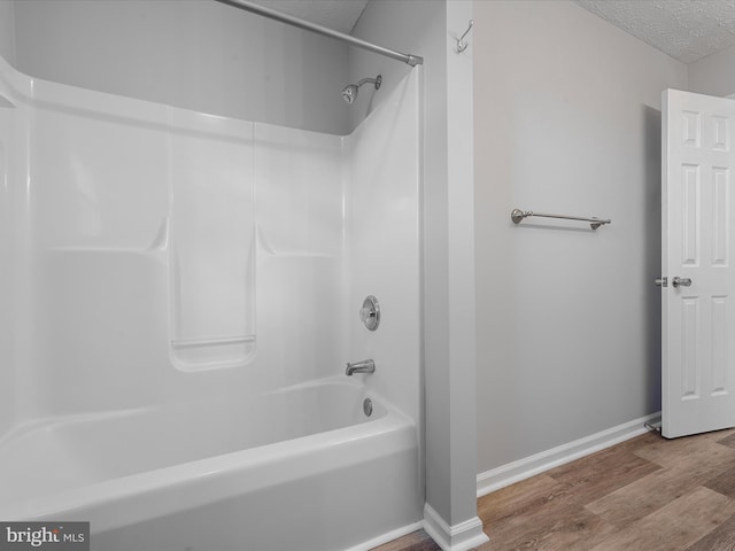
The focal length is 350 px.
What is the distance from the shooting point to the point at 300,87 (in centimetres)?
201

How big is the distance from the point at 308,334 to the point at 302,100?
4.47 feet

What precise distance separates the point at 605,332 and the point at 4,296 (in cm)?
285

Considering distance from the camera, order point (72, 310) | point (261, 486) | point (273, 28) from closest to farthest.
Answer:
point (261, 486), point (72, 310), point (273, 28)

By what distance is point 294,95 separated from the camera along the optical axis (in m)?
1.99

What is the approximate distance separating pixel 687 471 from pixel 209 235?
8.69 feet

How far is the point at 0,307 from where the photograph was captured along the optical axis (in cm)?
132

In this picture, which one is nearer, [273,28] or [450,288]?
[450,288]

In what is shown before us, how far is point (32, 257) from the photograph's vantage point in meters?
1.43

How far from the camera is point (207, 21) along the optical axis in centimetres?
178

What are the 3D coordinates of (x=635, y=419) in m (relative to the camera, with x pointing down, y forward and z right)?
(0.88, 2.12, 1.64)

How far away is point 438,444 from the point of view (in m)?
1.32

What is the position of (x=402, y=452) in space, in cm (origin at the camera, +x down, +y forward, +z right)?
(69, 135, 14)

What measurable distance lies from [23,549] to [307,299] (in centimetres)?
136

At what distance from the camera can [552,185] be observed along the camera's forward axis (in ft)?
5.91

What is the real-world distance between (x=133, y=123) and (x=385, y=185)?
47.5 inches

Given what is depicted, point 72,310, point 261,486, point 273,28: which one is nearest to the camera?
point 261,486

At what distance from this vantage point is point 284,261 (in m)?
1.94

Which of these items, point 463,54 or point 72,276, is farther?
point 72,276

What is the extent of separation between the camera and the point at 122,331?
1584mm

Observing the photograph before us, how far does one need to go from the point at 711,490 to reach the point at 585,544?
2.60 ft

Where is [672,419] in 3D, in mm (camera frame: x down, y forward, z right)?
(845, 2029, 1789)

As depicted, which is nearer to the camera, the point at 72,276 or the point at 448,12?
the point at 448,12
